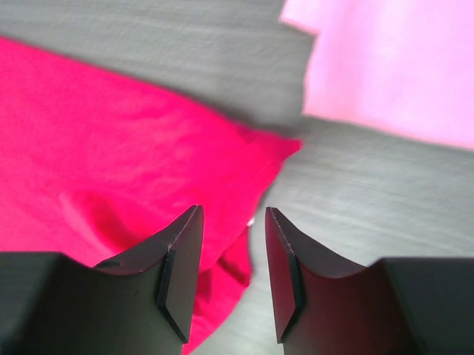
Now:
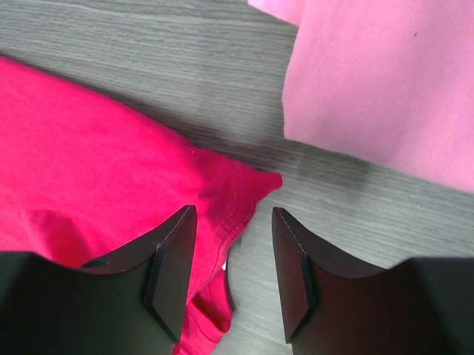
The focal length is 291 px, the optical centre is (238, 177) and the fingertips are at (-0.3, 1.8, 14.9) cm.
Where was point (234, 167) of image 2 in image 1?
[262, 139]
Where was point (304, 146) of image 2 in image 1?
[322, 119]
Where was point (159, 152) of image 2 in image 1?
[200, 131]
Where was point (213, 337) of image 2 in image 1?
[235, 293]
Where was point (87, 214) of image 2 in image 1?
[127, 190]
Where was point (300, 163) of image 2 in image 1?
[319, 130]
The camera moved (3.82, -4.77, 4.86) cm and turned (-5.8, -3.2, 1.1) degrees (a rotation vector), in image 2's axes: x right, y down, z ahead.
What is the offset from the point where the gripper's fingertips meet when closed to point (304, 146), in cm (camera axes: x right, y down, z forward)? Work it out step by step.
In image 1: (322, 119)
Lens distortion: small
Without the rotation = (322, 119) rotated by (5.8, 3.2, -1.1) degrees = (341, 84)
Shift in y = 84 − 146 = -62 px
Pixels from centre = 84 − 177 = -93 px
Depth = (focal length × move down − pixels from centre × move ahead) ÷ shift = (291 × (-4.77) − (-93) × 4.86) ÷ (-62) = (-1388.07 − (-451.98)) ÷ (-62) = -936.09 ÷ (-62) = 15.1 cm
Right of the camera = (x − centre x) × depth ÷ focal length = (304 − 238) × 15.1 ÷ 291 = 3.4 cm
Down from the camera = (y − centre y) × depth ÷ focal length = (146 − 177) × 15.1 ÷ 291 = -1.6 cm
Offset = (right, down, depth) − fingertips = (3.4, -1.6, 15.1) − (-0.3, 1.8, 14.9) = (3.7, -3.4, 0.2) cm
Between the fingers? no
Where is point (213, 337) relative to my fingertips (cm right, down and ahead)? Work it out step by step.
In image 1: (235, 293)
Lens distortion: small
Without the rotation = (235, 293) rotated by (5.8, 3.2, -1.1) degrees = (253, 260)
Shift in y = 260 − 337 = -77 px
Pixels from centre = 260 − 177 = 83 px
Depth = (focal length × move down − pixels from centre × move ahead) ÷ shift = (291 × (-4.77) − 83 × 4.86) ÷ (-77) = (-1388.07 − 403.38) ÷ (-77) = -1791.45 ÷ (-77) = 23.3 cm
Right of the camera = (x − centre x) × depth ÷ focal length = (213 − 238) × 23.3 ÷ 291 = -2.0 cm
Down from the camera = (y − centre y) × depth ÷ focal length = (337 − 177) × 23.3 ÷ 291 = 12.8 cm
Offset = (right, down, depth) − fingertips = (-2.0, 12.8, 23.3) − (-0.3, 1.8, 14.9) = (-1.7, 11.0, 8.4) cm
Between the fingers? no
